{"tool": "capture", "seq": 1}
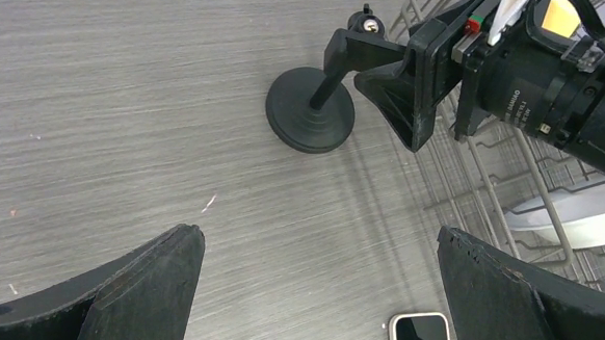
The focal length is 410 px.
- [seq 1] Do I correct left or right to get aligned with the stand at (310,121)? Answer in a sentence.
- Pretty sure it's left.
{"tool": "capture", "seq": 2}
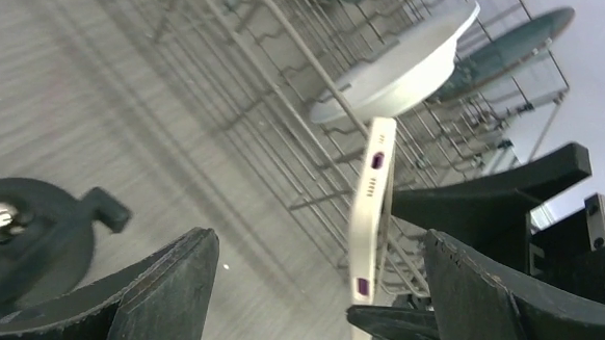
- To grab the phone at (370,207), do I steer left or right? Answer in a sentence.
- That's right.
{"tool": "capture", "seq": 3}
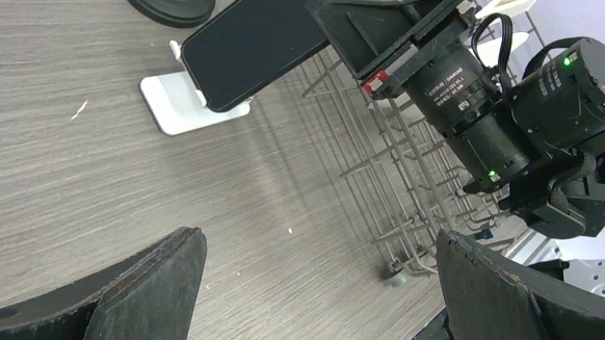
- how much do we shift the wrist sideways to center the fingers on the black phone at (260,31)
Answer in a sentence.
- It's 5.6 centimeters left.
